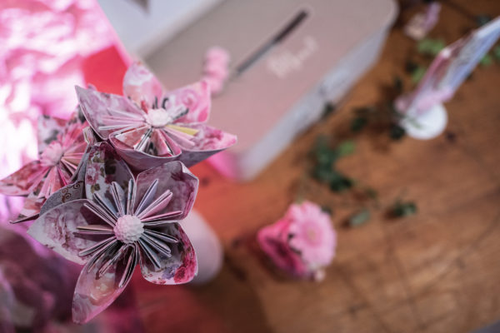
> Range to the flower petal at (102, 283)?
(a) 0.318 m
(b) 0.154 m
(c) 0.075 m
a
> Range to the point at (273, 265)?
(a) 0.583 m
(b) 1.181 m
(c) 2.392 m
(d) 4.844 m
a
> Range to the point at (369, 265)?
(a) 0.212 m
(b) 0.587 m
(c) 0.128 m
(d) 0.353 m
b
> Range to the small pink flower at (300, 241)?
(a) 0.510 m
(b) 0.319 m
a
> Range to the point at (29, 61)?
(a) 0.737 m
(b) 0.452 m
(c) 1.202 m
b
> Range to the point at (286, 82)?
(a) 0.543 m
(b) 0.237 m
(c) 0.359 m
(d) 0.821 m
a
